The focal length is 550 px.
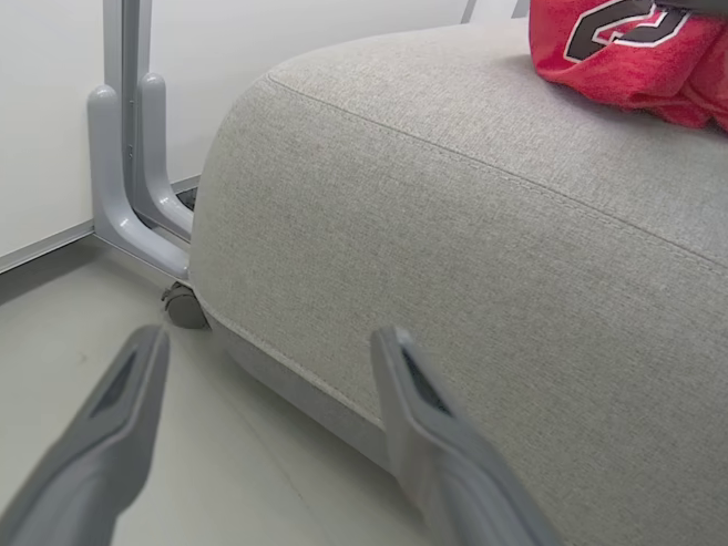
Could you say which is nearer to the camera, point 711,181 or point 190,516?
point 711,181

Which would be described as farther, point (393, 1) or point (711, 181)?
point (393, 1)

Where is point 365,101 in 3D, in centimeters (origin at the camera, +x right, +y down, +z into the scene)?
(-0.1, -12.1, 39.3)

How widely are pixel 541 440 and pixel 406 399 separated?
31.7 centimetres

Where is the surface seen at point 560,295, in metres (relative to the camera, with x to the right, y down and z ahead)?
(0.112, 0.013, 0.331)

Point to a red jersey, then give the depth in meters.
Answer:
[644, 54], 0.366 meters

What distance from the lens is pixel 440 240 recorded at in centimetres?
35.7

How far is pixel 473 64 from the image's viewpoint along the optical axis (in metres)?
0.449

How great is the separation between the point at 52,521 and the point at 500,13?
5.141 feet

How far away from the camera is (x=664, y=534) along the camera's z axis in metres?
0.341

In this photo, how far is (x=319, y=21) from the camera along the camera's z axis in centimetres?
89.7

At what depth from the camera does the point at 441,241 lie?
0.356 metres

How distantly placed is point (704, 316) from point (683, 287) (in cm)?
1.8

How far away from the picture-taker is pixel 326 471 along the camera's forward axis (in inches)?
20.75

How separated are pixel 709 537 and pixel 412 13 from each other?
3.669ft

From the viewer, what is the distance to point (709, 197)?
1.102 feet

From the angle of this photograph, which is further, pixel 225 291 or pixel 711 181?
pixel 225 291

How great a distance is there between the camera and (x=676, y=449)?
1.054ft
